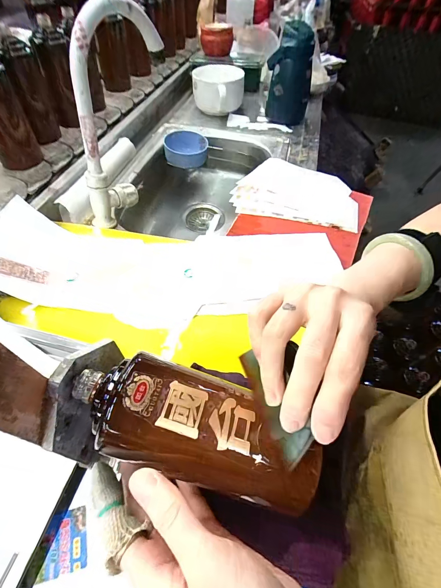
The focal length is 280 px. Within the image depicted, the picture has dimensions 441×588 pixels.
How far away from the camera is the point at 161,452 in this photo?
0.203 metres

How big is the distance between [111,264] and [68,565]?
1.155 ft

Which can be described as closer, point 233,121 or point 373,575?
point 373,575

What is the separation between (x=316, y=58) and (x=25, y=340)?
45.76 inches

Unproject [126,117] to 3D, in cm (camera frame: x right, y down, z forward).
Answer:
(-23.5, -44.2, 71.1)

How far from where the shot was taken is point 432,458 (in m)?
0.169

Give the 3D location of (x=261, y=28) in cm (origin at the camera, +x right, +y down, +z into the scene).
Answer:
(15.6, -101.5, 108.7)

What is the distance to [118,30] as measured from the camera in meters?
0.751

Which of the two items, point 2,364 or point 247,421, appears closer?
point 2,364

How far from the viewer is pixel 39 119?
0.619 meters

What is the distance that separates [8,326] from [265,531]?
363 millimetres

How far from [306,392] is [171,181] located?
0.653 m

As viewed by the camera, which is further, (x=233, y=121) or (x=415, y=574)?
(x=233, y=121)

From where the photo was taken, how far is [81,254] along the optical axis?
0.454m

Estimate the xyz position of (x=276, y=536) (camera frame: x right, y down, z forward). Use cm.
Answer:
(4.4, 19.0, 22.3)

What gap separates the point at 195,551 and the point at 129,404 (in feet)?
0.293

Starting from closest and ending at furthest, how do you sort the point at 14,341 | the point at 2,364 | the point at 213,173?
the point at 2,364 → the point at 14,341 → the point at 213,173

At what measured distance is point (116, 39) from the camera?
76.1 centimetres

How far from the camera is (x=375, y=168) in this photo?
7.321 feet

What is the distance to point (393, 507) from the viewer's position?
196mm

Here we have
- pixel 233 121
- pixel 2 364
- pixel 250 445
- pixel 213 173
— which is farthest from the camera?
pixel 233 121

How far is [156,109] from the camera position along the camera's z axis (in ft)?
2.674

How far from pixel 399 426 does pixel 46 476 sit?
1.058ft
